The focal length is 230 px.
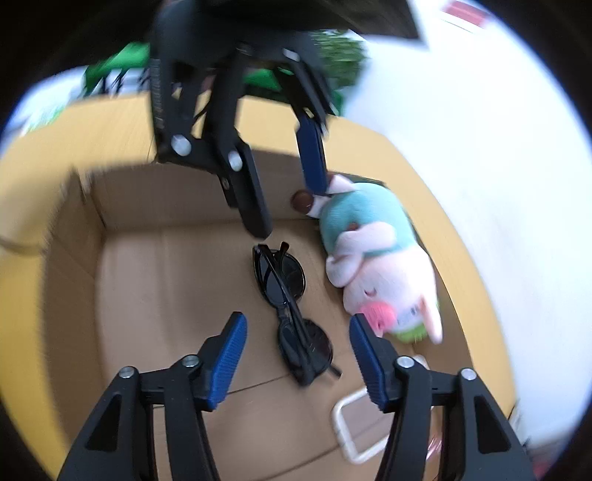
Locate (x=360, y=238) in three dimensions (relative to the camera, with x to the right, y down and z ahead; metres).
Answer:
(0.065, -0.018, 0.229)

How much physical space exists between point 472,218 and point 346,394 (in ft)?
2.370

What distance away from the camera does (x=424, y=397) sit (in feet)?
0.184

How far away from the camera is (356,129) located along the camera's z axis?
0.711 meters

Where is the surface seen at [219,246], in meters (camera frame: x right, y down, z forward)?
(-0.090, -0.010, 0.250)

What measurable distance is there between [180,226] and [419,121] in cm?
91.7

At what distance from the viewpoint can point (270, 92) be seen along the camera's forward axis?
0.876 m

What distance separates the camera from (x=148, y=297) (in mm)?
187

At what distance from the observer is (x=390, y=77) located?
0.733 meters

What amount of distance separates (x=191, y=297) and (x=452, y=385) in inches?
8.74

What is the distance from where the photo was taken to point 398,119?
77.0 centimetres

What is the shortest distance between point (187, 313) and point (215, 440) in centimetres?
12.7

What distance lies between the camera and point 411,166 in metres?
0.770

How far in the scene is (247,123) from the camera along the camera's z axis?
42.5cm

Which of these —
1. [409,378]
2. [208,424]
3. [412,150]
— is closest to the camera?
[409,378]

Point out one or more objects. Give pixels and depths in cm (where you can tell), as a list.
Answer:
- clear phone case (352, 418)
- plush pig (370, 259): 22.9 cm
- cardboard box (155, 278): 19.9 cm

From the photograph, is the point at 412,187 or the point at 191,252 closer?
the point at 191,252

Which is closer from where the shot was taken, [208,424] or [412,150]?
[208,424]
